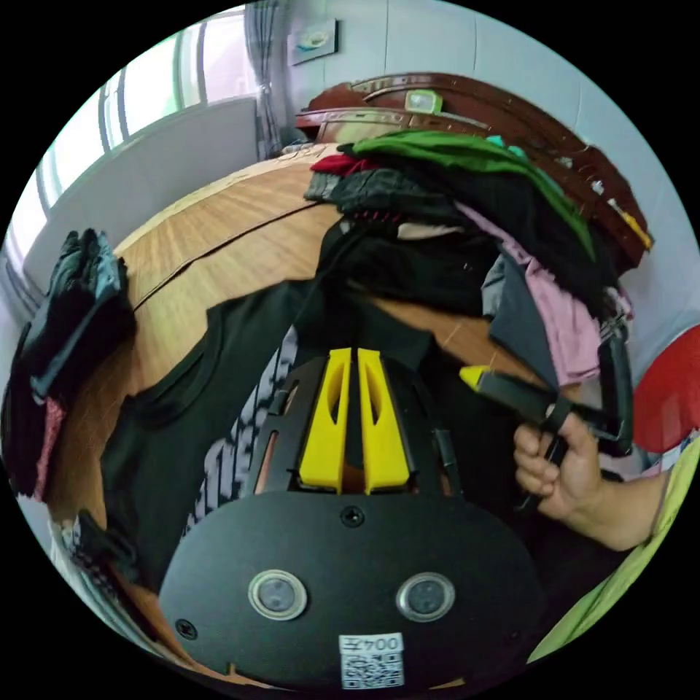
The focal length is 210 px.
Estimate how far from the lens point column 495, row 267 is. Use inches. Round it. It's roughly 14in from the lens.
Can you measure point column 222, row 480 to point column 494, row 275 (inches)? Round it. 22in
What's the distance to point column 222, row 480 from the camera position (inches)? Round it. 7in, roughly.
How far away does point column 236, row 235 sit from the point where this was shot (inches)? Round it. 17in from the camera.
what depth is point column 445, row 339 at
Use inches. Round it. Estimated at 11in.
